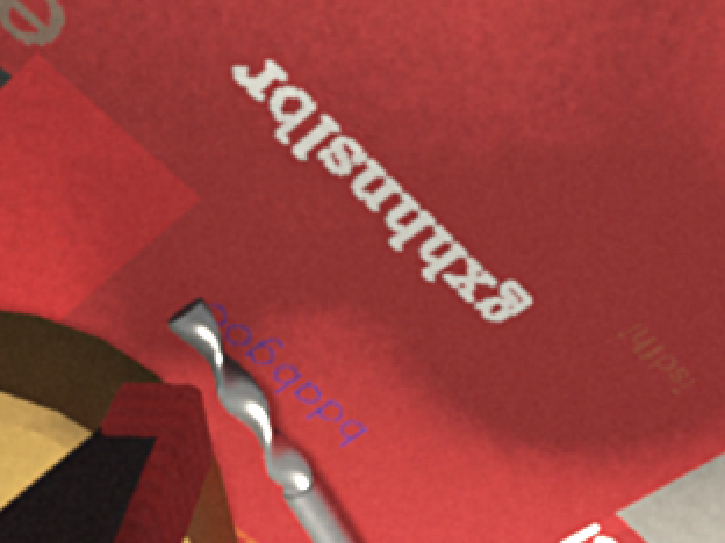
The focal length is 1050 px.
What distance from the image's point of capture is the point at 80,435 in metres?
0.150

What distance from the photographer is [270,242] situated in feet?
0.486

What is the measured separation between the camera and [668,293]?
143 millimetres

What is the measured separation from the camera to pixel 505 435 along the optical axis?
0.530ft

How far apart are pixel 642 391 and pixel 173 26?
0.083 meters

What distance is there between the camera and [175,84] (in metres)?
0.137

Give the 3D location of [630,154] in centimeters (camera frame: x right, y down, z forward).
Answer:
(3.4, -1.5, 13.2)

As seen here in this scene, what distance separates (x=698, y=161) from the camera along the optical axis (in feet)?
0.431

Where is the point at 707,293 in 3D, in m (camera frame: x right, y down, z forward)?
(0.048, 0.003, 0.142)

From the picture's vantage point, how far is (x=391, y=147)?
5.40 inches

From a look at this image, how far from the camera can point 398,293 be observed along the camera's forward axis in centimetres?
15.0

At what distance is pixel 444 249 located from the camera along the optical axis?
14.5 cm

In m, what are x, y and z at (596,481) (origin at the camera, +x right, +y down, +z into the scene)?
(0.037, 0.033, 0.164)
